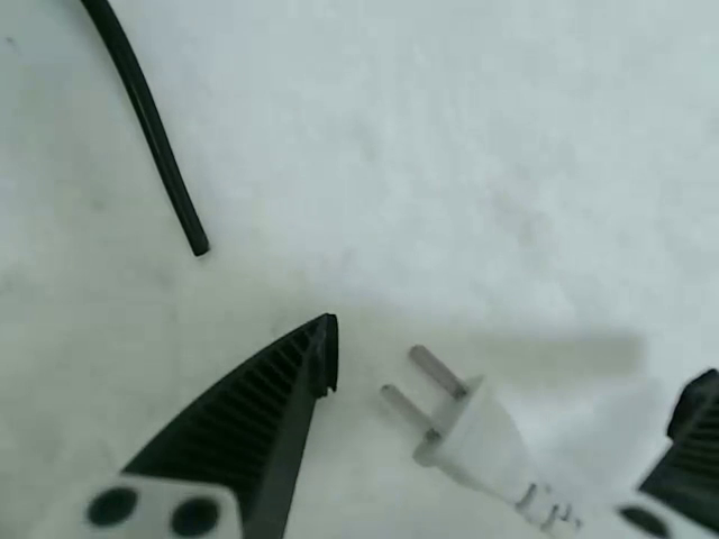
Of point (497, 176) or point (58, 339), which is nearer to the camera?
point (497, 176)

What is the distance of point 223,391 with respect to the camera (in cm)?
10.0

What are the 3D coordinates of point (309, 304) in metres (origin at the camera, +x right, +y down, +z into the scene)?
(-0.011, 0.010, 0.126)

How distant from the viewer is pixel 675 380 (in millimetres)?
120

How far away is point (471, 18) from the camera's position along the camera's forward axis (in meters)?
0.109

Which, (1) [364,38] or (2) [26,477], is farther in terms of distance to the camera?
(2) [26,477]

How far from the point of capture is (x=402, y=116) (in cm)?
11.5

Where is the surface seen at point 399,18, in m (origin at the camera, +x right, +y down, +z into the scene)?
(0.010, -0.053, 0.110)

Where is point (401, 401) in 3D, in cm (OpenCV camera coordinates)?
(1.2, 3.5, 12.8)

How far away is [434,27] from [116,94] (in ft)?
0.245

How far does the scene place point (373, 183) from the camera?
0.388ft

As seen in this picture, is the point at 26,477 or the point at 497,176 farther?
the point at 26,477

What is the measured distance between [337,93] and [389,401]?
75 mm

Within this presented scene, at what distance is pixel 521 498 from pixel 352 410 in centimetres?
4.4

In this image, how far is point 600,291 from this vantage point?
0.118m

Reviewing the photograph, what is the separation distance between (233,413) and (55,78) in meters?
0.091

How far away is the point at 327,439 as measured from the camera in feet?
0.437

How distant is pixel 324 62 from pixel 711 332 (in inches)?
4.22

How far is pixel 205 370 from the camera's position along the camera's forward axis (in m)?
0.133

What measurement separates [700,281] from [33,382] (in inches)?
6.70

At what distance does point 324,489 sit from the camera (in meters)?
0.137
